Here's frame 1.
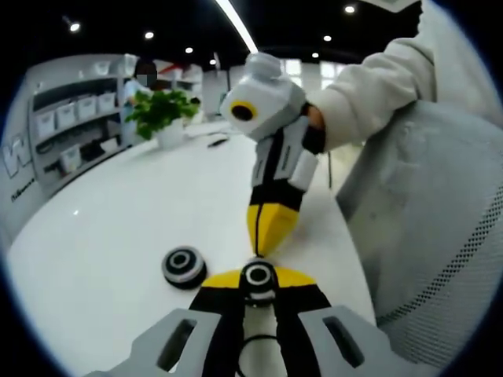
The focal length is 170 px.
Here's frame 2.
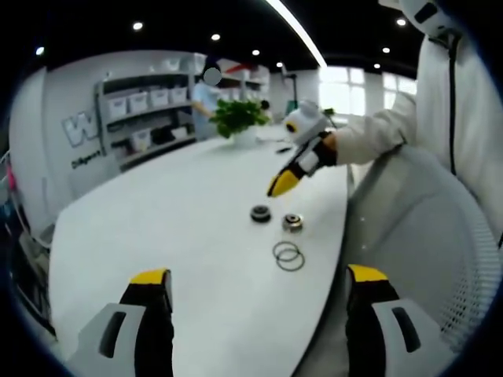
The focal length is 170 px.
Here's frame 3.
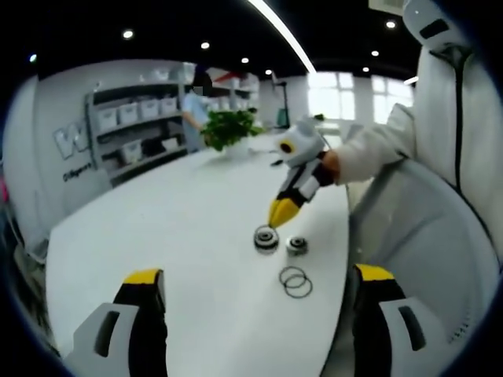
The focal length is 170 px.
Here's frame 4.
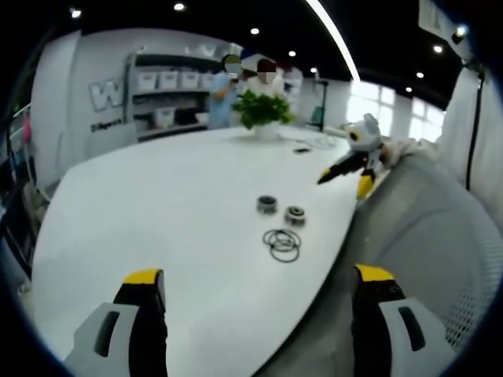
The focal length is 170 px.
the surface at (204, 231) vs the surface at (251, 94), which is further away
surface at (251, 94)
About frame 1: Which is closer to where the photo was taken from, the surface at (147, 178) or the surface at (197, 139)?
surface at (147, 178)
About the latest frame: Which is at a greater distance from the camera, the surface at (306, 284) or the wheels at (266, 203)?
wheels at (266, 203)
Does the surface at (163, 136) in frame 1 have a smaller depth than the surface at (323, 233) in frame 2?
no
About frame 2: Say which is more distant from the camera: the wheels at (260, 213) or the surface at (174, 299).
wheels at (260, 213)
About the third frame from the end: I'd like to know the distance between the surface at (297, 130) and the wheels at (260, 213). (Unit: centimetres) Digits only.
18.0
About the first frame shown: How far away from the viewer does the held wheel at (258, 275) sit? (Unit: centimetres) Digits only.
12.2
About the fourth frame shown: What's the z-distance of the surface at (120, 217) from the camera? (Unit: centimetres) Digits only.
25.7
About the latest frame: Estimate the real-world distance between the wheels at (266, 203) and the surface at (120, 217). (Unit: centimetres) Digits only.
30.6
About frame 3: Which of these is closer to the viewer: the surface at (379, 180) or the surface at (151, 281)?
surface at (151, 281)
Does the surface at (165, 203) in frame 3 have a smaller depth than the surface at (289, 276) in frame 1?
no
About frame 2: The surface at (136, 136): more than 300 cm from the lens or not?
no
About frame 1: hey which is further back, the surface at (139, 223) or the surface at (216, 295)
surface at (139, 223)
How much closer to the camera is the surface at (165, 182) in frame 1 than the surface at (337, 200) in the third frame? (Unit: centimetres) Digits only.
10.5
